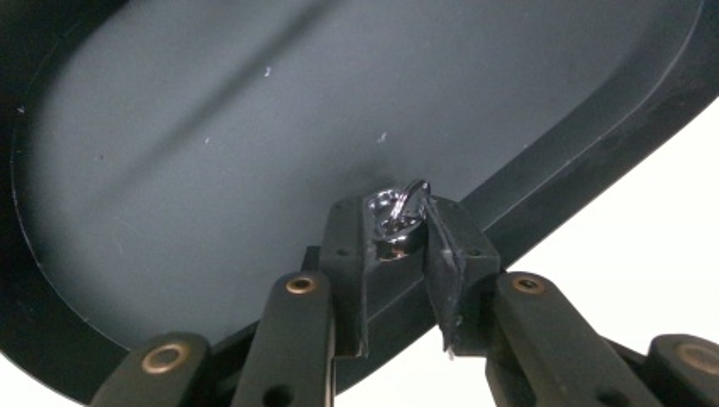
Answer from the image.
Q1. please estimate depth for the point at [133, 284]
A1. In this image, the depth of the point at [133, 284] is roughly 6 in.

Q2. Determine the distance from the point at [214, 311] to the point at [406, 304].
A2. Going straight from the point at [214, 311] to the point at [406, 304] covers 3 in.

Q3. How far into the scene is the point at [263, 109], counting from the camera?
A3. From the lens, the point at [263, 109] is about 5 in away.

